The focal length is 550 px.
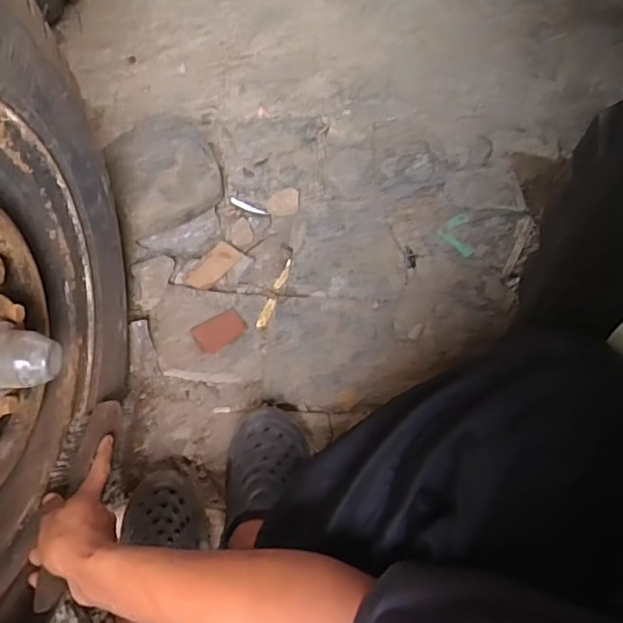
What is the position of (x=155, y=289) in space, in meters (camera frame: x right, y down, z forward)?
(-0.253, -0.036, 0.882)

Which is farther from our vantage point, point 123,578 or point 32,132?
point 32,132

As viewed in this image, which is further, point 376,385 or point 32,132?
point 376,385

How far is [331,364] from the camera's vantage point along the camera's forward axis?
0.828 meters

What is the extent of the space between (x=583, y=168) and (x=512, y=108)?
0.617 meters

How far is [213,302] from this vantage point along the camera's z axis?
870 mm

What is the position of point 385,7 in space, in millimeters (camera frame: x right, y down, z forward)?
(156, -647, 1162)

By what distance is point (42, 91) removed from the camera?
53.3 centimetres

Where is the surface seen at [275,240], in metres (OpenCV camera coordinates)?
(-0.065, -0.127, 0.974)

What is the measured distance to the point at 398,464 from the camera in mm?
461

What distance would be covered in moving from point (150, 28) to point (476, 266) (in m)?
0.883

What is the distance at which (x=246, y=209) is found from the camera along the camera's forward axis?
0.991 m

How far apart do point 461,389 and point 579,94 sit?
87.0 centimetres

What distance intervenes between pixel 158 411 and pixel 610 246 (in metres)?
0.644

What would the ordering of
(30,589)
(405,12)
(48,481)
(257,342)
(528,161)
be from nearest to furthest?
(30,589) → (48,481) → (257,342) → (528,161) → (405,12)

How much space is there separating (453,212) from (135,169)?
20.85 inches

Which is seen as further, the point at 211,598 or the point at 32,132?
the point at 32,132

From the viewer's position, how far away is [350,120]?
1032 millimetres

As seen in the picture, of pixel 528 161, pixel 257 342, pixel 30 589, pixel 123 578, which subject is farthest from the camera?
pixel 528 161

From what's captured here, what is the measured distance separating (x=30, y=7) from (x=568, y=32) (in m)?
0.989

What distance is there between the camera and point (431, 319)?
2.826 ft

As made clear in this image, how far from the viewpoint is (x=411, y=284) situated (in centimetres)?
88.8

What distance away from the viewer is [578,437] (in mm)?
450
